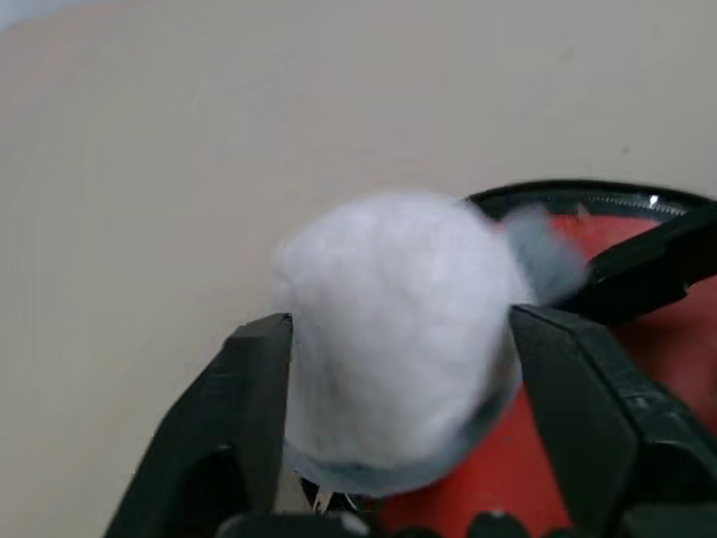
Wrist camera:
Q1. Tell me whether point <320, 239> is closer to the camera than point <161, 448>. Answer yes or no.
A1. no

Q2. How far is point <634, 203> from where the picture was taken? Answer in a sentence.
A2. It's 18.7 cm away.

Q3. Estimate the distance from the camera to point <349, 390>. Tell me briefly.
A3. 10.4 cm or so.

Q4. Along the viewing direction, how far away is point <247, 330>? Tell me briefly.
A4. Roughly 8.6 cm from the viewpoint.

